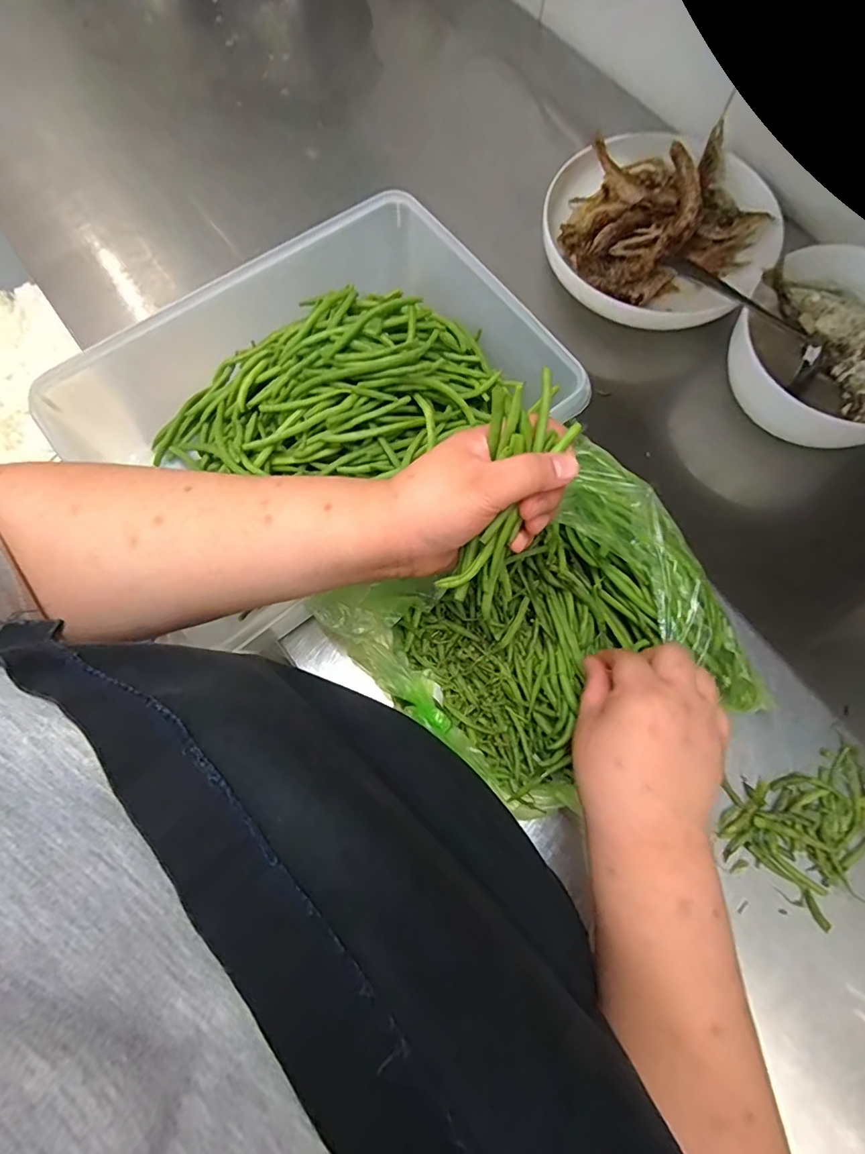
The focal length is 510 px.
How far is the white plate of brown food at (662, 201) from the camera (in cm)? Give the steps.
Edge pixels: (542, 229), (784, 229)
True size ≈ 24.2 cm
Apparent size = 784 - 542 = 242 px
Distance from the camera = focal length * true size / apparent size = 510 * 24.2 / 242 = 51.0 cm
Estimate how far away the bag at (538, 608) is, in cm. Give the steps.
Edge pixels: (396, 706), (682, 532)
True size ≈ 24.6 cm
Apparent size = sqrt((682 - 396)^2 + (706 - 532)^2) = 335 px
Distance from the camera = focal length * true size / apparent size = 510 * 24.6 / 335 = 37.5 cm
